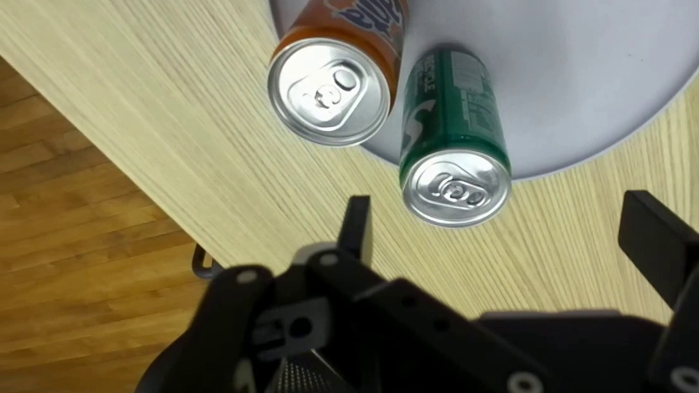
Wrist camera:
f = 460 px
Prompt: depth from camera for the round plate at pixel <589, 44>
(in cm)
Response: around 28.9 centimeters

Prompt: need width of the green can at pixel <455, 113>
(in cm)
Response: around 5.1 centimeters

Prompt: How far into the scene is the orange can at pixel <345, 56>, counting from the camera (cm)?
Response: around 19.0 centimeters

